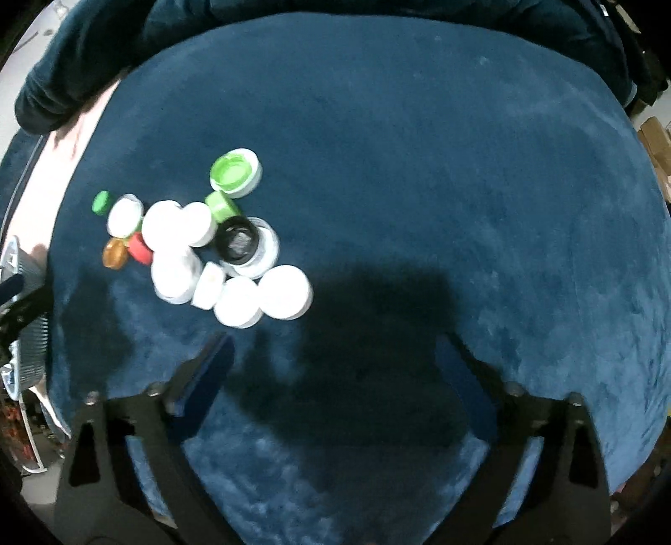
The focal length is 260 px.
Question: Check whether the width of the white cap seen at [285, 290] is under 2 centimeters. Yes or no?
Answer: no

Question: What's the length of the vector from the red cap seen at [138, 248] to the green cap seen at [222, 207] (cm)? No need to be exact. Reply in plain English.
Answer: They're about 8 centimeters apart.

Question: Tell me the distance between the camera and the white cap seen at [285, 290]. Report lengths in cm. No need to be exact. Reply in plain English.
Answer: Estimated at 14 centimeters.

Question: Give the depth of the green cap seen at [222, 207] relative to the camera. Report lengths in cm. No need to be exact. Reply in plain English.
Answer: Approximately 15 centimeters.

